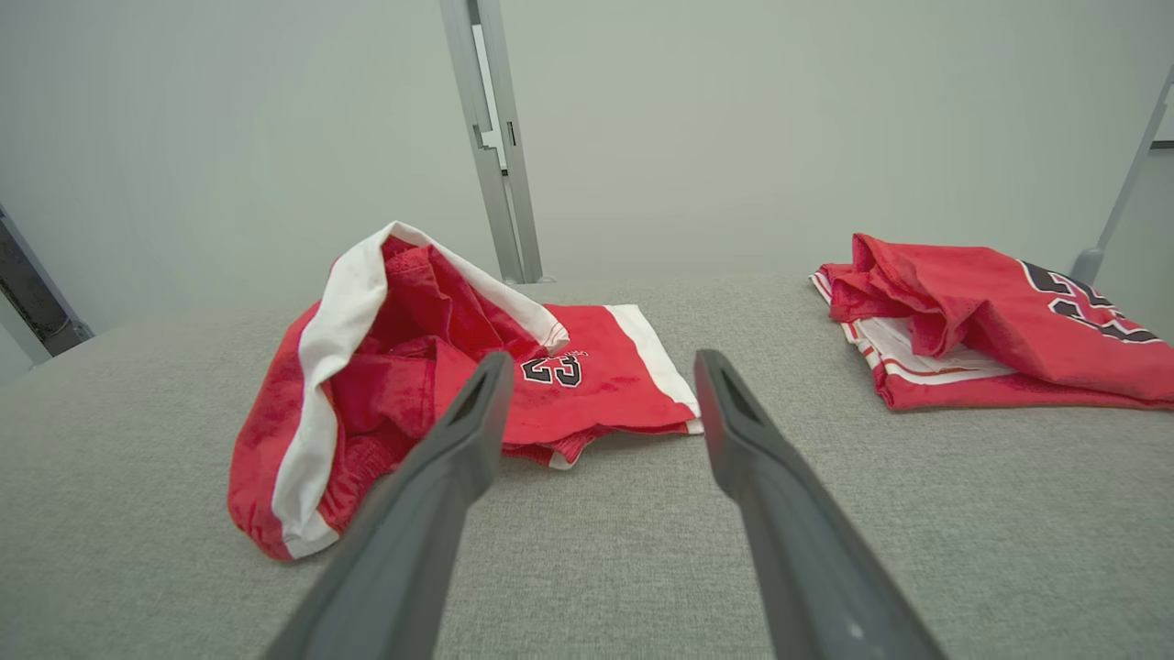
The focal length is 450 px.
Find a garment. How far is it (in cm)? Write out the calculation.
Position in the image: (381, 351)
Endpoints: (245, 421), (617, 305)
Size in pixels = sqrt((617 - 245)**2 + (421 - 305)**2) = 390 px
True size ~ 24.4 cm
Distance from the camera = focal length * true size / size in pixels = 450 * 24.4 / 390 = 28.2 cm
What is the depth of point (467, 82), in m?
0.675
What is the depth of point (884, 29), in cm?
59.8
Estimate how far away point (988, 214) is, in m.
0.708
